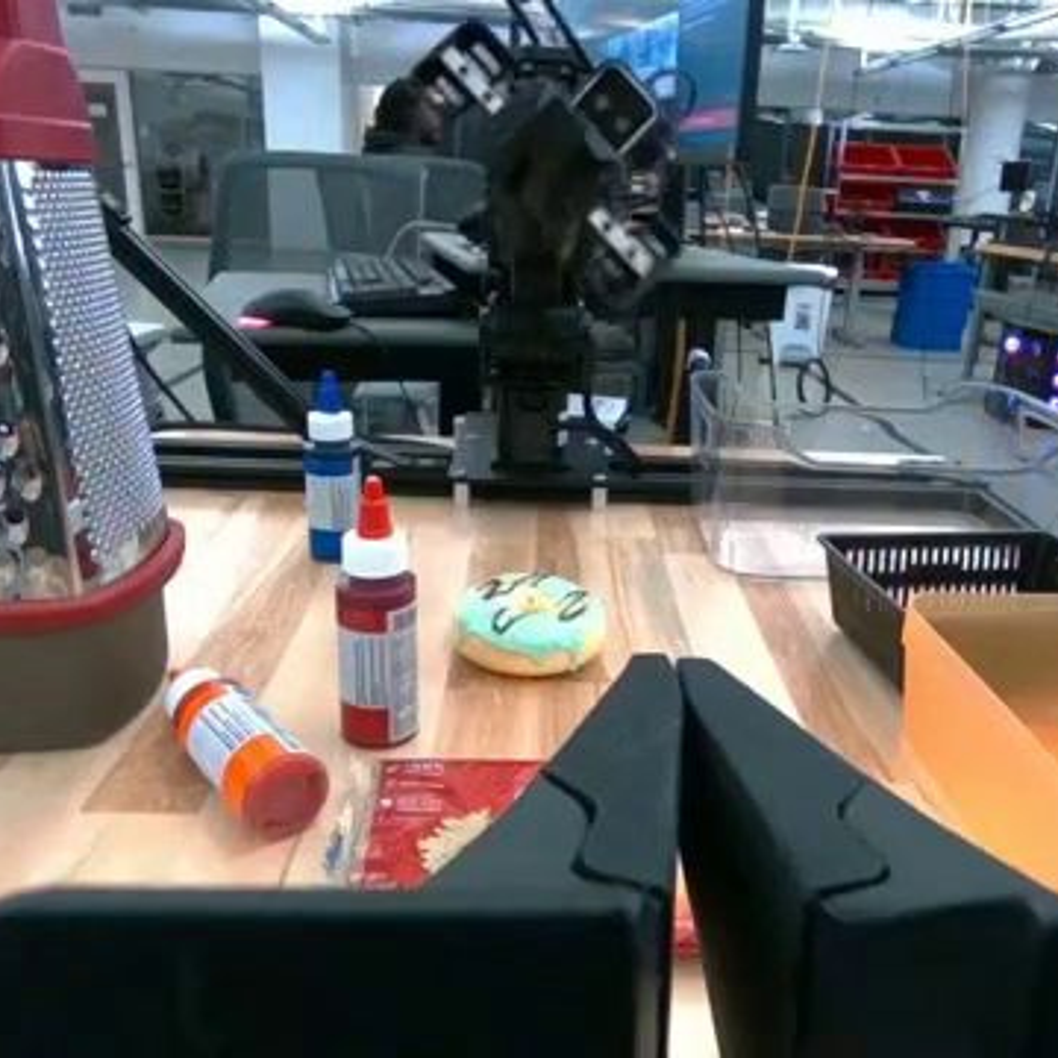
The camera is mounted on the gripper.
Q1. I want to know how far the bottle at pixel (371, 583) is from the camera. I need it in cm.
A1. It's 39.7 centimeters away.

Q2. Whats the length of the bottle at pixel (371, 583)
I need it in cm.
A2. Maybe 12.0 centimeters.

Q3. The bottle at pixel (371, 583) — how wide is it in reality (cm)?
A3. About 3.2 centimeters across.

